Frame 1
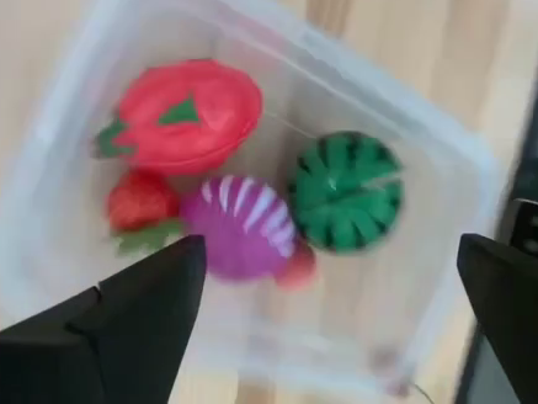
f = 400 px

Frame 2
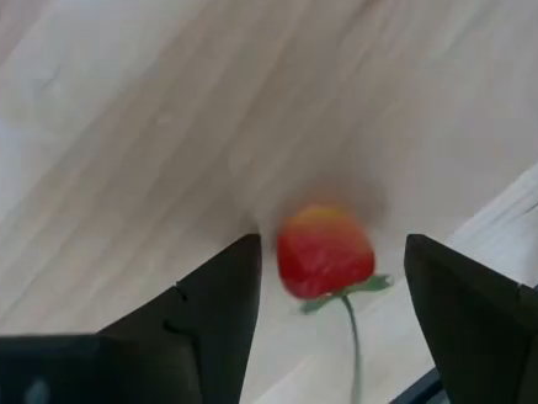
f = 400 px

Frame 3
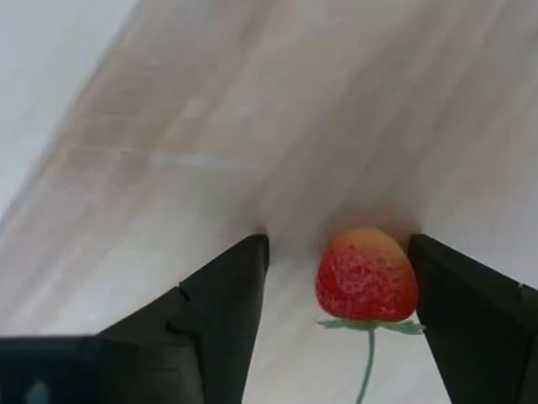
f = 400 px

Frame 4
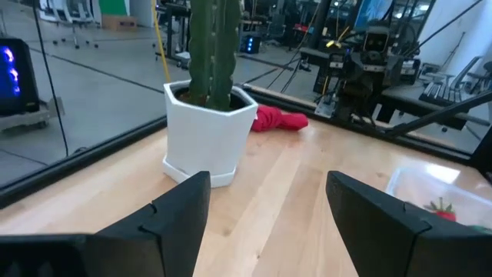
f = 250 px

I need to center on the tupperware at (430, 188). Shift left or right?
right
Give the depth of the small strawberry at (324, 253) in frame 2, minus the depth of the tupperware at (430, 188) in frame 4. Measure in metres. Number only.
-0.282
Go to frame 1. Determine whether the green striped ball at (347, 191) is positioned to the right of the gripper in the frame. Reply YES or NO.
YES
